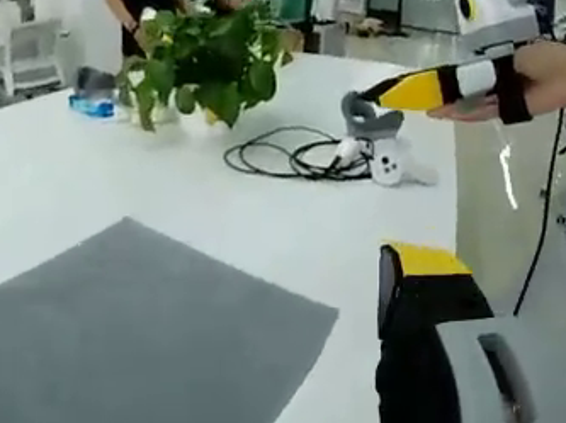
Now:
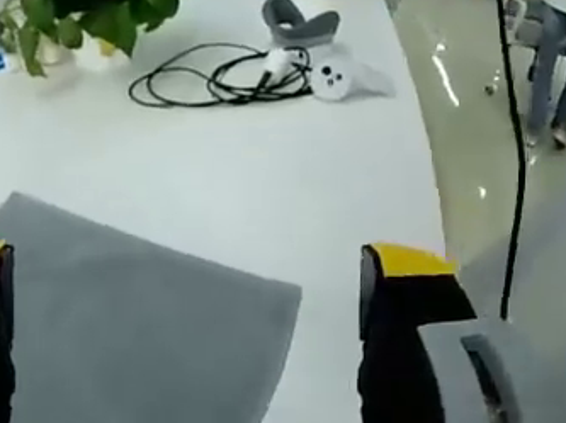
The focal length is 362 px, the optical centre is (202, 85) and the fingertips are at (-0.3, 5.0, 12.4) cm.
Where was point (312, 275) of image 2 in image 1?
[350, 303]
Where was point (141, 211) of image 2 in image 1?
[228, 246]
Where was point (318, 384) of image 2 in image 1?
[340, 387]
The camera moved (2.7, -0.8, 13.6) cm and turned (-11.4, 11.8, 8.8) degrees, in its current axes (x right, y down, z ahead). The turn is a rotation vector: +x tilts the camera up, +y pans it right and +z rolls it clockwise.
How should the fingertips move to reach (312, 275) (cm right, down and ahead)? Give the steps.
Same point in image 1: (350, 303)
Lens distortion: too large to triangulate
Estimated depth ≈ 27.1 cm
Right of the camera ≈ 9.5 cm
Down from the camera ≈ 16.5 cm
Offset = (right, down, depth) − fingertips = (9.5, 16.5, 27.1) − (-0.3, 5.0, 12.4) = (9.8, 11.5, 14.7) cm
Between the fingers? no
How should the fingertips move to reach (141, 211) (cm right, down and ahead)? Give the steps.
Same point in image 1: (228, 246)
Lens distortion: too large to triangulate
Estimated depth ≈ 36.0 cm
Right of the camera ≈ -6.3 cm
Down from the camera ≈ 13.3 cm
Offset = (right, down, depth) − fingertips = (-6.3, 13.3, 36.0) − (-0.3, 5.0, 12.4) = (-6.0, 8.3, 23.6) cm
Between the fingers? no
